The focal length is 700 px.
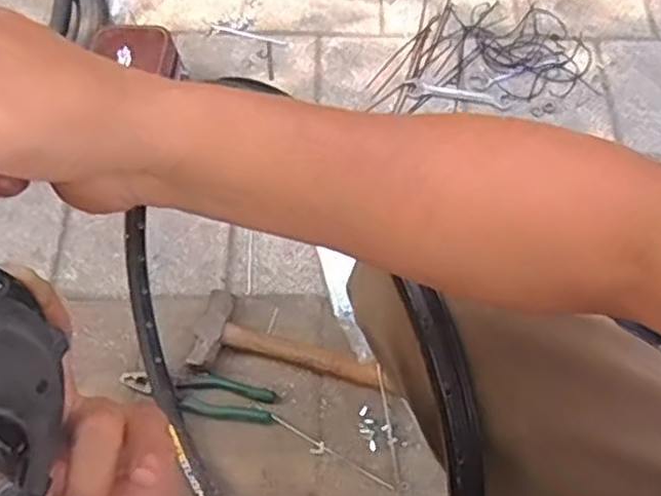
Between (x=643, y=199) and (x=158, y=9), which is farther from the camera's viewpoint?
(x=158, y=9)

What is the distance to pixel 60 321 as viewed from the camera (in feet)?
1.094

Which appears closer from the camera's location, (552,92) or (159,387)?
(159,387)

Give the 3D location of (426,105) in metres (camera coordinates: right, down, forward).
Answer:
(0.159, -0.236, 1.136)

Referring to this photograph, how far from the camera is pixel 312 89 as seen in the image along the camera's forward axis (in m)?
1.151

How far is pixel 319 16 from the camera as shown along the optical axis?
1.205 m

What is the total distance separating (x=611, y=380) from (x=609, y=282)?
0.547 ft

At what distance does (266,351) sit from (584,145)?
2.271 ft

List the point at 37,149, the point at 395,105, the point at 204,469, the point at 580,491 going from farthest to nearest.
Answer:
1. the point at 395,105
2. the point at 204,469
3. the point at 580,491
4. the point at 37,149

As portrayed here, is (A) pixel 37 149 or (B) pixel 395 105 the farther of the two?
(B) pixel 395 105

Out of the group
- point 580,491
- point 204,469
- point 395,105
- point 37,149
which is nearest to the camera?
point 37,149

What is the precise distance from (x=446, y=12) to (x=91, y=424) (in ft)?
3.469

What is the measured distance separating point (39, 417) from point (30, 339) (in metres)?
0.032

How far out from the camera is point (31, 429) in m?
0.285

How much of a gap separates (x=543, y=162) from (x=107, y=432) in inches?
9.13

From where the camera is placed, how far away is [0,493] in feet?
0.840

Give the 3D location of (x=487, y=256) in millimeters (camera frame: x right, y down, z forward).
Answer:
(73, 3, 322)

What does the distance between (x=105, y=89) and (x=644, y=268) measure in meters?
0.242

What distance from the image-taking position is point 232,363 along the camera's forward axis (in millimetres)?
949

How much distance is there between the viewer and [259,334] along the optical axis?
3.130 feet

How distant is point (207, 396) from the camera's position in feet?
3.069

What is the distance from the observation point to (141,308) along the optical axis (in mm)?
901

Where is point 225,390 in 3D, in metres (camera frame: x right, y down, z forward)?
(-0.137, 0.186, 0.940)
